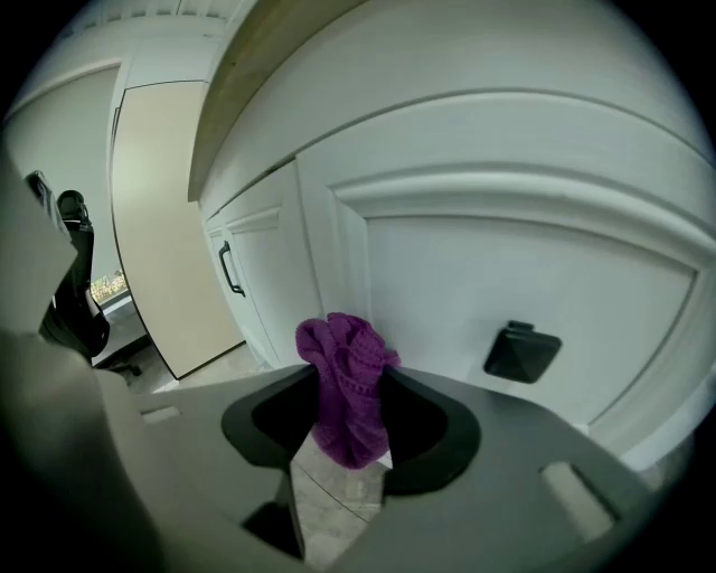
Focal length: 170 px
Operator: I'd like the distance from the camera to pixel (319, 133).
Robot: That's 80 mm.
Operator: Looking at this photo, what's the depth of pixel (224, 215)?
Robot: I'd estimate 251 mm.
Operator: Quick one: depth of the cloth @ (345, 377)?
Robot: The depth is 85 mm.
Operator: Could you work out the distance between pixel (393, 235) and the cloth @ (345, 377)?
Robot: 80 mm
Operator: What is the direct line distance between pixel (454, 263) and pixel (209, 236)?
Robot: Around 634 mm.
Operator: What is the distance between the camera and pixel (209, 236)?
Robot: Roughly 423 mm from the viewpoint.
